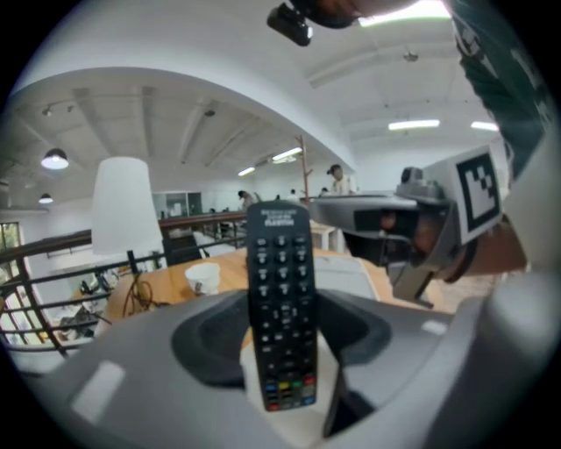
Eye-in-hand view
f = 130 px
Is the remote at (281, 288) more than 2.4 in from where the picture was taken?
Yes
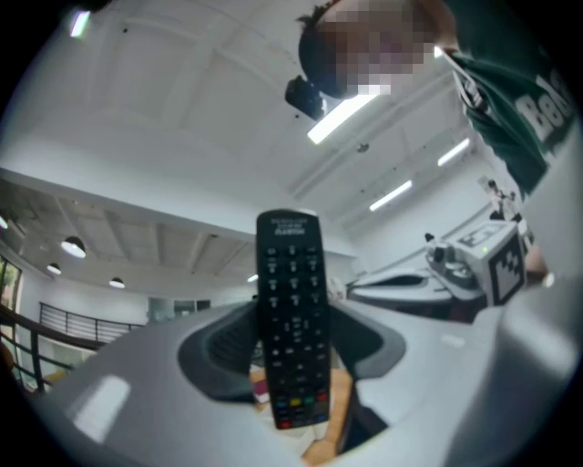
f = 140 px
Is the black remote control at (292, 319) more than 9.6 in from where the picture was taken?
No
